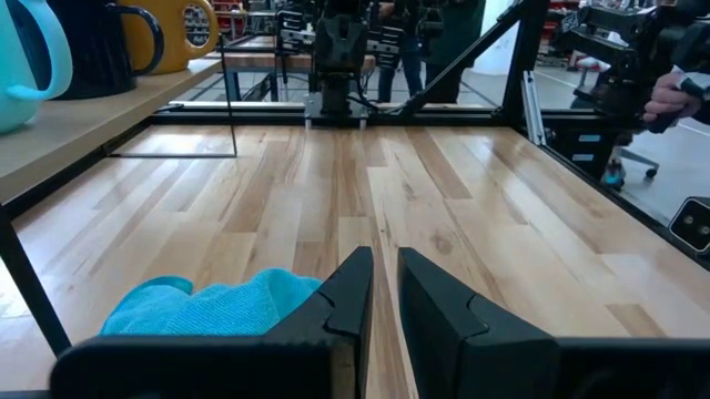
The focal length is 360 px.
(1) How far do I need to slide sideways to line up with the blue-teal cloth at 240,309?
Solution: 8.2 centimetres to the left
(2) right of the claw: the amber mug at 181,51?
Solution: nope
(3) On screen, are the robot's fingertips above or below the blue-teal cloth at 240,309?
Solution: above
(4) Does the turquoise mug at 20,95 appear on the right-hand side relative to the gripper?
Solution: nope
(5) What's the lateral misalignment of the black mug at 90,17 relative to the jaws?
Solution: 22.5 centimetres to the left
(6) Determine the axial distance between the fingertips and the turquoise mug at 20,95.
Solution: 12.4 centimetres
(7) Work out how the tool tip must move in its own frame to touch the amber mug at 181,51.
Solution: 21.5 centimetres to the left, then 8.0 centimetres up, then 35.0 centimetres forward
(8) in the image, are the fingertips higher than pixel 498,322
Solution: yep
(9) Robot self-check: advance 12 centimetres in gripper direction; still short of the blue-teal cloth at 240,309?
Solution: nope
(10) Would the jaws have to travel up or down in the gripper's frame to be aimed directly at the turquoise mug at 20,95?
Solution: up
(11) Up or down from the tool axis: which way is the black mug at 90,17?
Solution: up
